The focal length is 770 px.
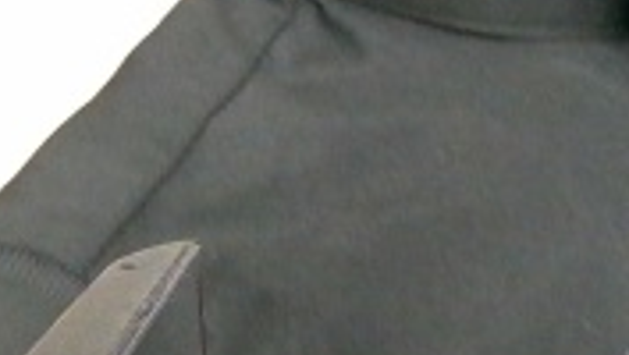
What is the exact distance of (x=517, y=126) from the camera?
162mm

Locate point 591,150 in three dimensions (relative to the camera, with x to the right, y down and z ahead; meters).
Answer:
(0.057, -0.005, 0.158)

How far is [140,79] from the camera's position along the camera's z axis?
0.548 ft

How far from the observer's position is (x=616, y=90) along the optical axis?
16.6 centimetres

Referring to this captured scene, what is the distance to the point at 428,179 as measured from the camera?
0.155 metres

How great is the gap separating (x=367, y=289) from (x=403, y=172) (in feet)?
0.090

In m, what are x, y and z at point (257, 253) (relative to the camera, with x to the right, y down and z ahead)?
(-0.010, 0.015, 0.145)

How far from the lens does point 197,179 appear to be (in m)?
0.152

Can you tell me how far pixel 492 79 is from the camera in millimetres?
169

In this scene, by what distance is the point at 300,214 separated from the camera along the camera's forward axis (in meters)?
0.151

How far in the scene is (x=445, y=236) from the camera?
147mm

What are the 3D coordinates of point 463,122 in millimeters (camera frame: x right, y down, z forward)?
(32, -11, 163)

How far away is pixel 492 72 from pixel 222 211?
68mm

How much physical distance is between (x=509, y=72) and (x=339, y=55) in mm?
38

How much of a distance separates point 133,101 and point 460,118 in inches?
2.67

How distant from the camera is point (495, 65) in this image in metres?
0.171
